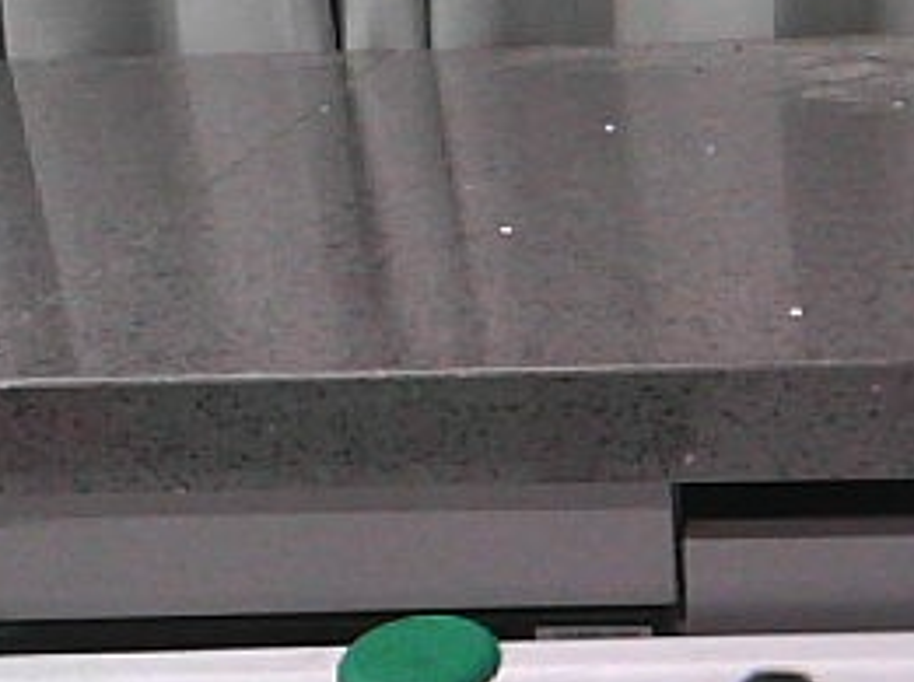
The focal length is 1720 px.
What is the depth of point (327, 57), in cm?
112.2
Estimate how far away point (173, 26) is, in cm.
116.5
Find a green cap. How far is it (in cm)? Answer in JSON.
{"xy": [418, 666], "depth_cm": 40.6}
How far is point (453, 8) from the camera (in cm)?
113.9
